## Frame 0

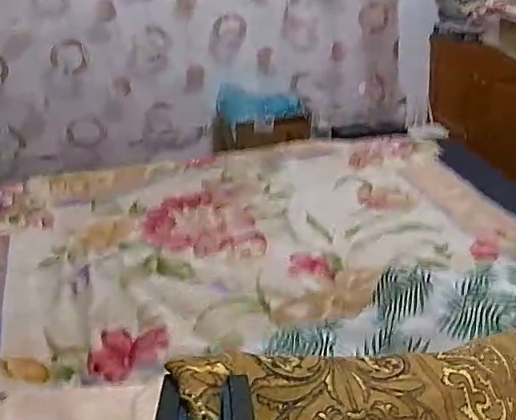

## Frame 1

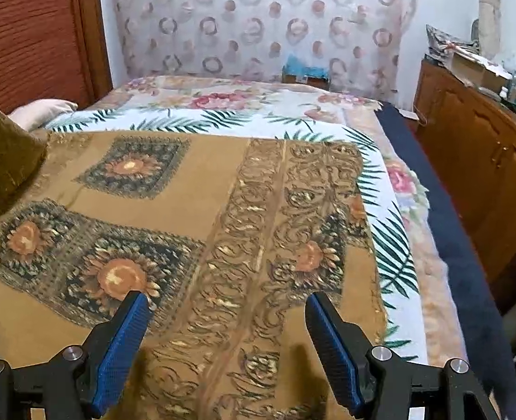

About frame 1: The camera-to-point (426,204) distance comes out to 2.4 ft.
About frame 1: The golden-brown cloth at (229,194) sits 0.8 ft from the camera.
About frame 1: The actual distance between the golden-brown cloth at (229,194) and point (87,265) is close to 0.4 ft.
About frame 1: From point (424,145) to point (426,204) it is 4.6 ft.
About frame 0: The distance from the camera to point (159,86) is 6.3 ft.
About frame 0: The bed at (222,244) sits 3.3 ft from the camera.
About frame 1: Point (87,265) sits 0.6 ft from the camera.
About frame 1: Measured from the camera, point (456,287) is 1.7 ft away.
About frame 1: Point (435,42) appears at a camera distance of 5.1 ft.
